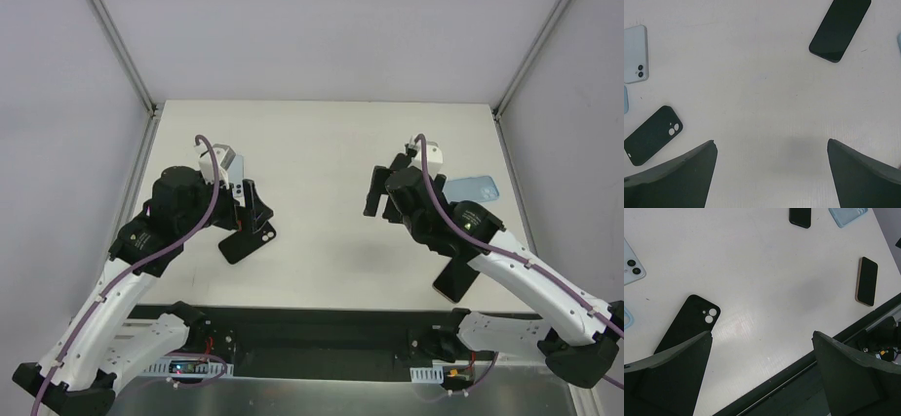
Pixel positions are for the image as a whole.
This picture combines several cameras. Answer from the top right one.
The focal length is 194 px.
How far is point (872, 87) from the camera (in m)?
0.373
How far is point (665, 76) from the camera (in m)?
0.465
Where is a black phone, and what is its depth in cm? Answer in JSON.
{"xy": [840, 28], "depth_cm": 39.1}
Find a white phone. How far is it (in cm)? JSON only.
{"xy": [635, 53], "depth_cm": 48.2}
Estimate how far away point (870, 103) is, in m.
0.371
